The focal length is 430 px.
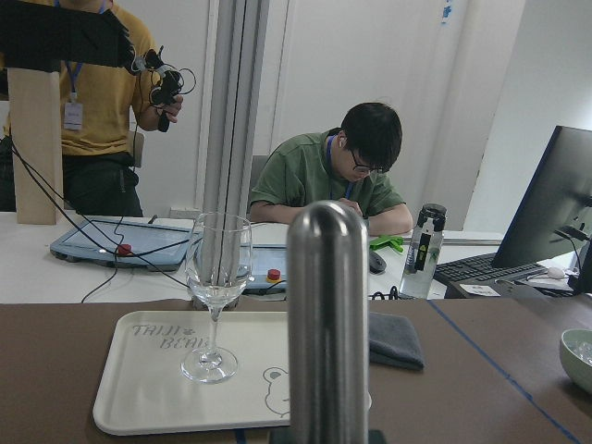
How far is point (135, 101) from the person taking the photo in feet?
5.25

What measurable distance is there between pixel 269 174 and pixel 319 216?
1397 mm

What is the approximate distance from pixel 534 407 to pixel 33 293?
87.2 cm

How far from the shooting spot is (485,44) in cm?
218.5

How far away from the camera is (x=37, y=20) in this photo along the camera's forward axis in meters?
0.96

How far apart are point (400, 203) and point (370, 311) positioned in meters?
0.88

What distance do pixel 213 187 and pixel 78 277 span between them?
0.50 m

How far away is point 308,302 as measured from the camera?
0.309 ft

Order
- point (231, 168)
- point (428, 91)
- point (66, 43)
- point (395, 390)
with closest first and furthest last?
point (395, 390) → point (231, 168) → point (66, 43) → point (428, 91)

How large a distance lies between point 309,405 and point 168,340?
1.740ft

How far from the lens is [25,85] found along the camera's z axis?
1036 mm

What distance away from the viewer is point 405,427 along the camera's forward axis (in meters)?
0.50

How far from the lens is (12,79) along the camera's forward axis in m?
1.02

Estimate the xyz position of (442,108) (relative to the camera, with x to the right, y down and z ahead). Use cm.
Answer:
(82.7, -65.7, 243.7)

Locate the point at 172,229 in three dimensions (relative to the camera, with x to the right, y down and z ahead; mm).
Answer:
(-338, 14, 1173)

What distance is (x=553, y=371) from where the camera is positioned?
0.65m

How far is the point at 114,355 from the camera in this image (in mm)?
529

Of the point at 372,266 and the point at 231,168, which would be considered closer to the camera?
the point at 231,168

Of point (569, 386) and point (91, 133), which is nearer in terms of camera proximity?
point (569, 386)

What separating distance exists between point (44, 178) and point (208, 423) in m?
0.94

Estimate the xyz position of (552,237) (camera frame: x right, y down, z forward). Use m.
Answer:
(0.608, 0.030, 1.020)

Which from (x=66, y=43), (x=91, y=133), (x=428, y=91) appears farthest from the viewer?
(x=428, y=91)

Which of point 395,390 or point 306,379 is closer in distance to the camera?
point 306,379
